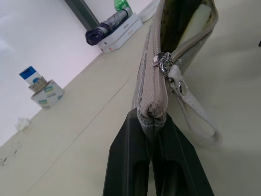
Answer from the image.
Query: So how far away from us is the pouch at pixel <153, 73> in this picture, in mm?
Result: 75 mm.
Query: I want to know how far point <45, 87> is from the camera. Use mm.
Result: 496 mm.
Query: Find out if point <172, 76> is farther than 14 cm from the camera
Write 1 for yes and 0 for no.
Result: 0
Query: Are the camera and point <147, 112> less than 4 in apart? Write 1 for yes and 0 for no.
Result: 1
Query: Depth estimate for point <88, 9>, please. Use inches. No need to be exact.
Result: 34 in.
